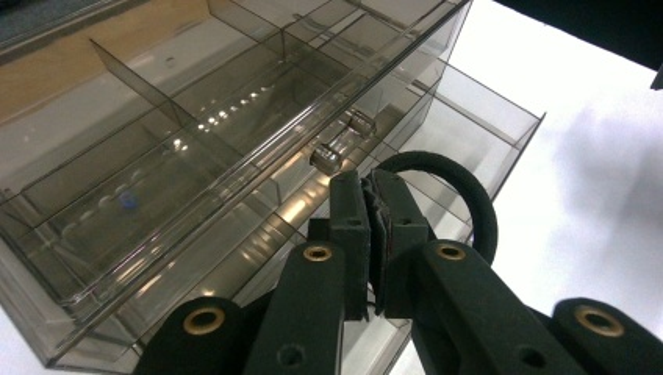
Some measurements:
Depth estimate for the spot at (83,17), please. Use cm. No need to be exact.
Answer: 16 centimeters from the camera.
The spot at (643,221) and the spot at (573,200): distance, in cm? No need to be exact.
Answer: About 5 centimeters apart.
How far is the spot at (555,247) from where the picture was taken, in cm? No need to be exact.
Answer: That's 22 centimeters.
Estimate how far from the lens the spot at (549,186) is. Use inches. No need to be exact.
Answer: The camera is 10 inches from the spot at (549,186).
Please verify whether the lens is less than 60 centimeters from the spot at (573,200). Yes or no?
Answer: Yes.
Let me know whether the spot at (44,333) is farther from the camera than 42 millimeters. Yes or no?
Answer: Yes.
